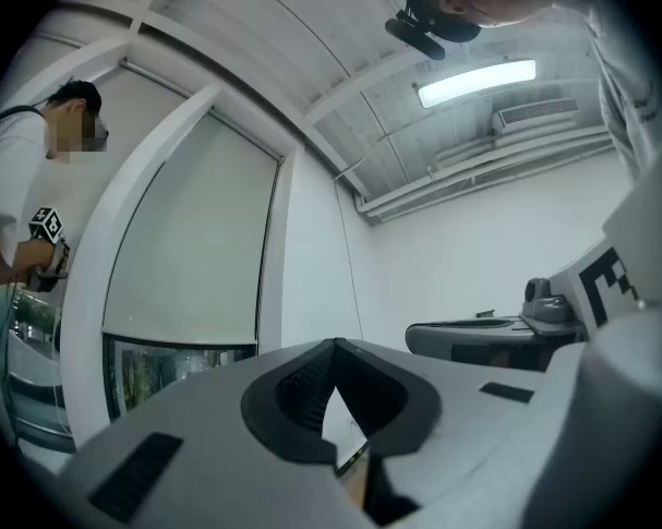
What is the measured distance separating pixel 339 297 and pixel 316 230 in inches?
20.35

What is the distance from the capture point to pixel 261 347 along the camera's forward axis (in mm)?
806

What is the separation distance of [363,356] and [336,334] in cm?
106.2

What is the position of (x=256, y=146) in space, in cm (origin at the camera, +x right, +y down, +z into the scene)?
(-60.5, -96.1, 109.9)

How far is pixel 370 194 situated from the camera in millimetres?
1936

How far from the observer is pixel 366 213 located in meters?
2.068

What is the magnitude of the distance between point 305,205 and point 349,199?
925 millimetres

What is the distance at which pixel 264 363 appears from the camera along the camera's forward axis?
73 millimetres

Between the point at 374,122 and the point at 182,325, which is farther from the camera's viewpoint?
the point at 374,122

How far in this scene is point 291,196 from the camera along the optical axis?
103.3 centimetres

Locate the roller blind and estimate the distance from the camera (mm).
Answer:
(187, 245), 623 mm

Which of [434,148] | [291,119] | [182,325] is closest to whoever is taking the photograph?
[182,325]

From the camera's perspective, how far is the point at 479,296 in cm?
133.4

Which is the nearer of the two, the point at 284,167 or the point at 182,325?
the point at 182,325

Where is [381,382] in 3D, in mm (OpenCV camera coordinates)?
(24, 56, 67)

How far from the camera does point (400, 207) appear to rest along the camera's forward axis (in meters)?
2.022

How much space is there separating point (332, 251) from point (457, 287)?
55.00 inches

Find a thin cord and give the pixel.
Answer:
(350,268)

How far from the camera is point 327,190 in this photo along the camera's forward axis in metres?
1.504
